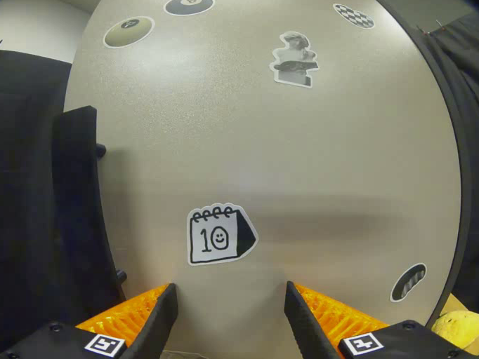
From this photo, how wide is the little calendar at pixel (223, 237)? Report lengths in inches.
The little calendar at pixel (223, 237) is roughly 2 in across.
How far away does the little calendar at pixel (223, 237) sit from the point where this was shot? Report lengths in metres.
The little calendar at pixel (223, 237) sits 0.15 m from the camera.
